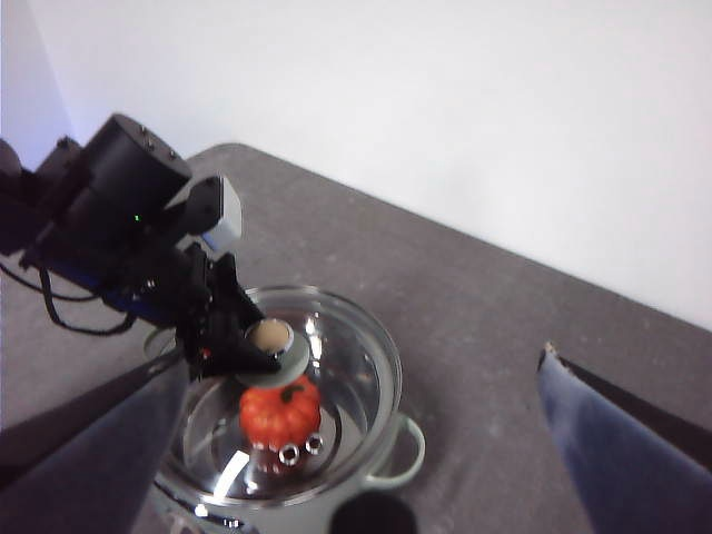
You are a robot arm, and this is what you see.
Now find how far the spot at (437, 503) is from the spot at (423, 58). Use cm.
61.5 cm
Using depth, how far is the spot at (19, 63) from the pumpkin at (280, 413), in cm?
129.2 cm
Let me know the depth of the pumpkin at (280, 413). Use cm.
49.0 cm
